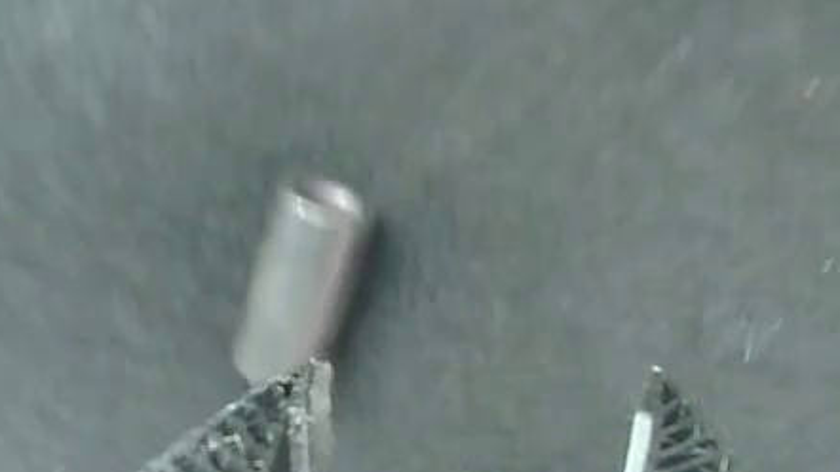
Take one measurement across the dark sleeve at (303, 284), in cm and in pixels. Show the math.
Actual size ≈ 2.3 cm
Endpoints: (251, 269), (348, 298)
Size in pixels = √((348 − 251)² + (298 − 269)²) = 101 px
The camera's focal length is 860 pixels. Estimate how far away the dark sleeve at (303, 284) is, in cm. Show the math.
Distance = focal length × actual size ÷ size in pixels = 860 × 2.3 ÷ 101 = 19.6 cm
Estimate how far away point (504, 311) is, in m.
0.174
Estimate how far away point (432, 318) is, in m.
0.181
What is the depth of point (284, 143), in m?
0.182
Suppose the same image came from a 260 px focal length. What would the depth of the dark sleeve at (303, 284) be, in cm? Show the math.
Distance = focal length × actual size ÷ size in pixels = 260 × 2.3 ÷ 101 = 5.9 cm
